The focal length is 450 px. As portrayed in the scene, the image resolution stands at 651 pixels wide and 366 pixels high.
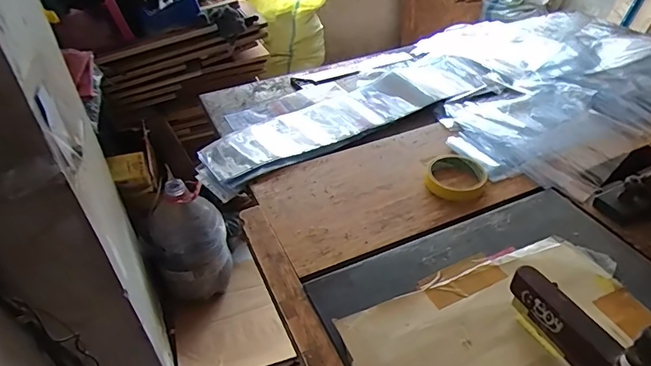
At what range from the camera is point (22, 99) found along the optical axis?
67.6 centimetres

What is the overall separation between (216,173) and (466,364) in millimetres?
450

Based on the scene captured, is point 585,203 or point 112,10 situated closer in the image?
point 585,203

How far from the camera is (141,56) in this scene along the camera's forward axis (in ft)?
4.747

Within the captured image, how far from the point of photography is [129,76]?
56.57 inches

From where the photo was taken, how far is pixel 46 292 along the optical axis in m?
0.893

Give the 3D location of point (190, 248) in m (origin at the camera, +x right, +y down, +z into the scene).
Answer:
(-0.408, 0.199, 1.367)

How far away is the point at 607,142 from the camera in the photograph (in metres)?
0.733

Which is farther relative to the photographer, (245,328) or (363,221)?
(245,328)

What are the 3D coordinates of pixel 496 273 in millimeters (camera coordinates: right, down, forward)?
(205, 108, 535)

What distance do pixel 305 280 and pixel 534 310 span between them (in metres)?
0.254

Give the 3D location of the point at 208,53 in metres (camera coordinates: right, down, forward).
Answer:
(-0.404, -0.445, 1.557)

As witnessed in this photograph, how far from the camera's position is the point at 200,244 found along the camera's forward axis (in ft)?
4.535

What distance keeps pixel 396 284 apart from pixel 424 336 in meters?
0.070

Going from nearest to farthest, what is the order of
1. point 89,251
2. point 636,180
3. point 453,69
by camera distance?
point 636,180 < point 89,251 < point 453,69

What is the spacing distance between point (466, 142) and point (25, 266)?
2.690 ft

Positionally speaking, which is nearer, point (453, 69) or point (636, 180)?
point (636, 180)

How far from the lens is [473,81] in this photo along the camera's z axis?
92.9cm

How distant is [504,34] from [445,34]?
0.188 metres

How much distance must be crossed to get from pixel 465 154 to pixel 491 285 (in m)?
0.249

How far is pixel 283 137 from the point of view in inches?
31.27

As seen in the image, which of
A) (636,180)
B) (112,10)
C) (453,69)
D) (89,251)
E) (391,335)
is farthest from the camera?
(112,10)

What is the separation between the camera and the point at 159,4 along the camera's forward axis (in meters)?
1.444
